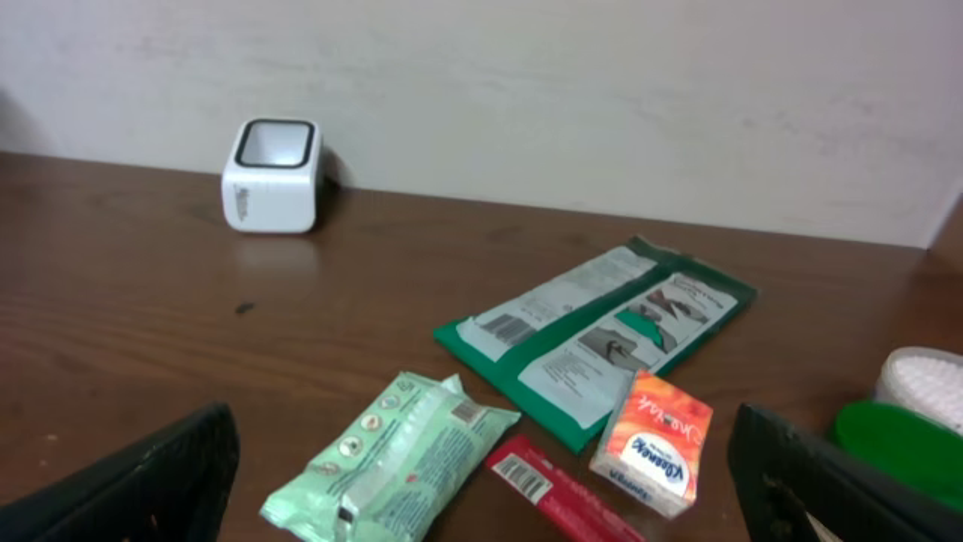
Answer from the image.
In the direction the fingers point, how far is the orange tissue pack @ (x=650, y=446) ahead of the jaws? Roughly is fine.
Answer:
5 in.
With depth held fixed, what translation aligns the gripper with the pale green wipes pack @ (x=372, y=490)? Roughly is fine.
Answer:
Left: 2 in, down: 5 in.
Need depth of the pale green wipes pack @ (x=372, y=490) from the camera. Roughly is fine.
Answer:
10 in.
